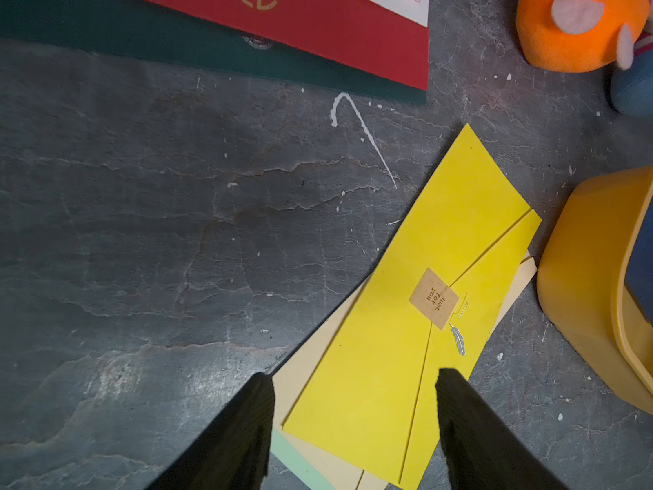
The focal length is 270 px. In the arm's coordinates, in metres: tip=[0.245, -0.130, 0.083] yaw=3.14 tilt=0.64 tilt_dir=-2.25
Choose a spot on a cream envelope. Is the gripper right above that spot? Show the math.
Cream envelope: pixel (319, 468)
Where the gripper would land: (302, 329)
Error right in the image ≈ 0.011 m
Error up in the image ≈ -0.081 m
Image right, in the arm's axes = (cos(yaw), sin(yaw)) = (cos(3.14), sin(3.14)) = (-1.000, 0.002)
Image up, in the arm's axes = (-sin(yaw), cos(yaw)) = (-0.002, -1.000)
Move = error right * image right + error up * image up = 0.011 * (-1.000, 0.002) + (-0.081) * (-0.002, -1.000) = (-0.011, 0.081) m
Target = tip + move = (0.245, -0.130) + (-0.011, 0.081) = (0.234, -0.049) m
Length of the move = sqrt((-0.011)^2 + 0.081^2) = 0.082 m
Lined up (within 0.02 m)? 0.082 >= 0.02, so no
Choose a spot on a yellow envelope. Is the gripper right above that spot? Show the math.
Yellow envelope: pixel (365, 409)
Where the gripper would land: (302, 329)
Error right in the image ≈ 0.041 m
Error up in the image ≈ -0.054 m
Image right, in the arm's axes = (cos(yaw), sin(yaw)) = (cos(3.14), sin(3.14)) = (-1.000, 0.002)
Image up, in the arm's axes = (-sin(yaw), cos(yaw)) = (-0.002, -1.000)
Move = error right * image right + error up * image up = 0.041 * (-1.000, 0.002) + (-0.054) * (-0.002, -1.000) = (-0.041, 0.054) m
Target = tip + move = (0.245, -0.130) + (-0.041, 0.054) = (0.204, -0.076) m
Length of the move = sqrt((-0.041)^2 + 0.054^2) = 0.068 m
Lined up (within 0.02 m)? 0.068 >= 0.02, so no
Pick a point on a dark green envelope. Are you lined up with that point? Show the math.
Dark green envelope: pixel (128, 27)
Where the gripper would land: (302, 329)
Error right in the image ≈ -0.081 m
Error up in the image ≈ 0.141 m
Image right, in the arm's axes = (cos(yaw), sin(yaw)) = (cos(3.14), sin(3.14)) = (-1.000, 0.002)
Image up, in the arm's axes = (-sin(yaw), cos(yaw)) = (-0.002, -1.000)
Move = error right * image right + error up * image up = -0.081 * (-1.000, 0.002) + 0.141 * (-0.002, -1.000) = (0.081, -0.141) m
Target = tip + move = (0.245, -0.130) + (0.081, -0.141) = (0.326, -0.271) m
Length of the move = sqrt(0.081^2 + (-0.141)^2) = 0.163 m
Lined up (within 0.02 m)? 0.163 >= 0.02, so no
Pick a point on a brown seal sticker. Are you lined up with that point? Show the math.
Brown seal sticker: pixel (433, 297)
Where the gripper would land: (302, 329)
Error right in the image ≈ 0.095 m
Error up in the image ≈ 0.010 m
Image right, in the arm's axes = (cos(yaw), sin(yaw)) = (cos(3.14), sin(3.14)) = (-1.000, 0.002)
Image up, in the arm's axes = (-sin(yaw), cos(yaw)) = (-0.002, -1.000)
Move = error right * image right + error up * image up = 0.095 * (-1.000, 0.002) + 0.010 * (-0.002, -1.000) = (-0.095, -0.010) m
Target = tip + move = (0.245, -0.130) + (-0.095, -0.010) = (0.150, -0.140) m
Length of the move = sqrt((-0.095)^2 + (-0.010)^2) = 0.096 m
Lined up (within 0.02 m)? 0.096 >= 0.02, so no
